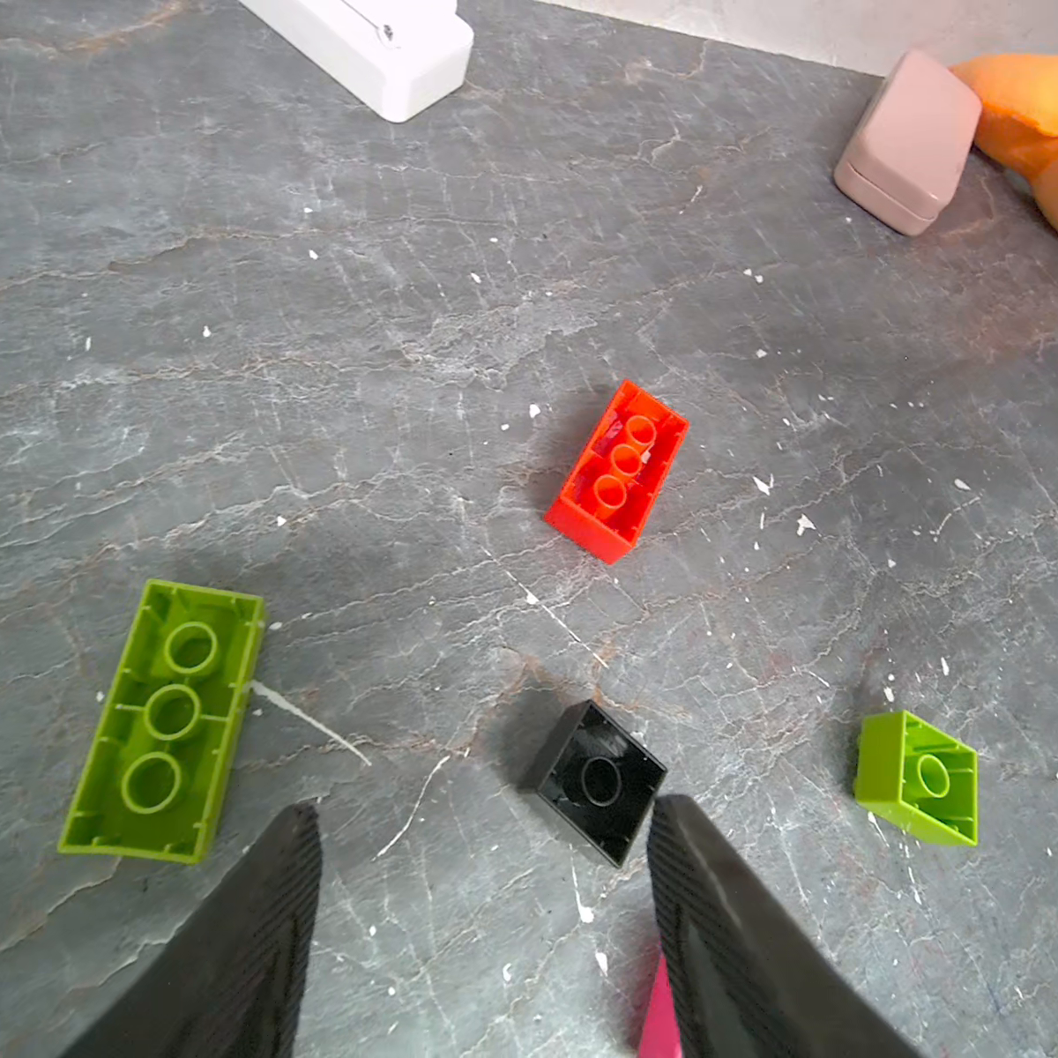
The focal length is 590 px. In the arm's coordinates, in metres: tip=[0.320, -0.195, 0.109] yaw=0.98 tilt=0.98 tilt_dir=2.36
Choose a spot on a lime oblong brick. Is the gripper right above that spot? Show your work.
Lime oblong brick: pixel (157, 769)
Going straight down, the gripper lands at: (402, 840)
Error right in the picture ~ -0.069 m
Error up in the picture ~ 0.016 m
Picture right, in the arm's axes = (cos(yaw), sin(yaw)) = (cos(0.98), sin(0.98)) = (0.557, 0.830)
Picture up, in the arm's axes = (-sin(yaw), cos(yaw)) = (-0.830, 0.557)
Move = error right * picture right + error up * picture up = -0.069 * (0.557, 0.830) + 0.016 * (-0.830, 0.557) = (-0.052, -0.048) m
New position = tip + move = (0.320, -0.195) + (-0.052, -0.048) = (0.268, -0.243) m
Distance to move = sqrt((-0.052)**2 + (-0.048)**2) = 0.071 m
Lined up (within 0.02 m)? 0.071 >= 0.02, so no
